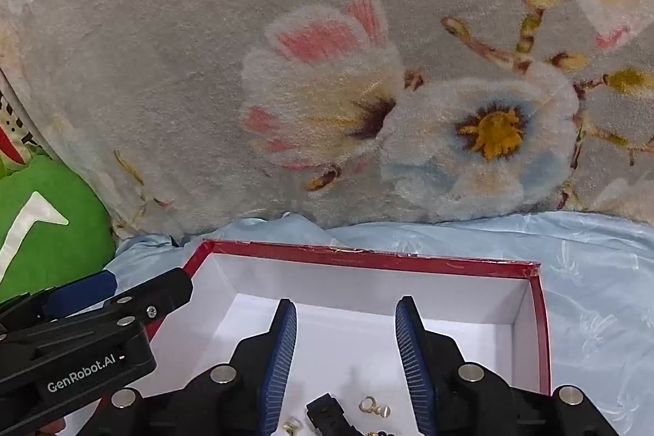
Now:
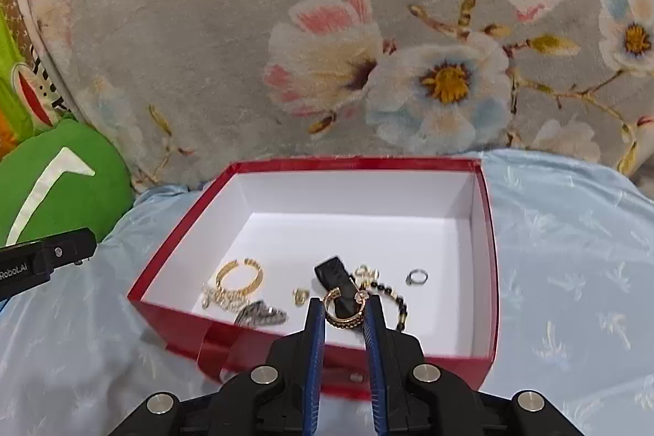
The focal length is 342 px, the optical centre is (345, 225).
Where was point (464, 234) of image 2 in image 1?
[504, 344]
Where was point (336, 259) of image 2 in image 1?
[332, 400]
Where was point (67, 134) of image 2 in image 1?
[38, 176]
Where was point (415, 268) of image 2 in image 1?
hidden
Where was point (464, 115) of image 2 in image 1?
[512, 172]
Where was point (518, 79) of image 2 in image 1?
[586, 127]
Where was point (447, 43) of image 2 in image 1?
[498, 77]
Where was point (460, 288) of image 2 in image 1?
hidden
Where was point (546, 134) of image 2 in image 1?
[609, 195]
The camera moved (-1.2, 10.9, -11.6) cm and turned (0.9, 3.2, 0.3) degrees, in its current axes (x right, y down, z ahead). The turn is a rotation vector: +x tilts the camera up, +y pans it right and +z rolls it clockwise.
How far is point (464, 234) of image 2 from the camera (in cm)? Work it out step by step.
Same point in image 1: (504, 344)
Lens distortion: too large to triangulate
Depth by eye ≈ 40.2 cm
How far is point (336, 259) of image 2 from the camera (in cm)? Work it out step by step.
Same point in image 1: (332, 400)
Lens distortion: too large to triangulate
Depth by eye ≈ 35.6 cm
